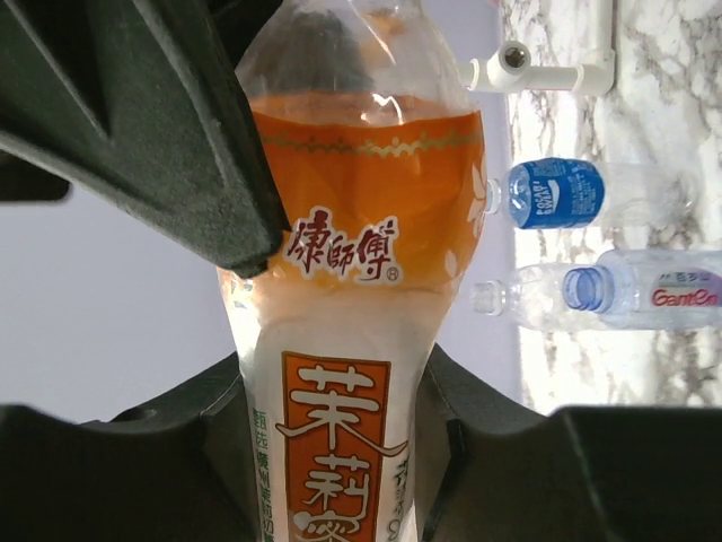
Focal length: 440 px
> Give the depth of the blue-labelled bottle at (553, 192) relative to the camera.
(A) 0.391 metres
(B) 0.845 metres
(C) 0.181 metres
A
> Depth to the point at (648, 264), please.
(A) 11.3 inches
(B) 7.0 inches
A
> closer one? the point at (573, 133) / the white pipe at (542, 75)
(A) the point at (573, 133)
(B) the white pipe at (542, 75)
B
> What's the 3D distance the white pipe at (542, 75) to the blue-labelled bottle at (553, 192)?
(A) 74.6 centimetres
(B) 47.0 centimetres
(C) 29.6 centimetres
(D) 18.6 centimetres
D
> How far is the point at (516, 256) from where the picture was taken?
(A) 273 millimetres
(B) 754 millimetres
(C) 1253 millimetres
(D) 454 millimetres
B
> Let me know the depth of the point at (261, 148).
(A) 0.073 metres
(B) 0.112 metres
A
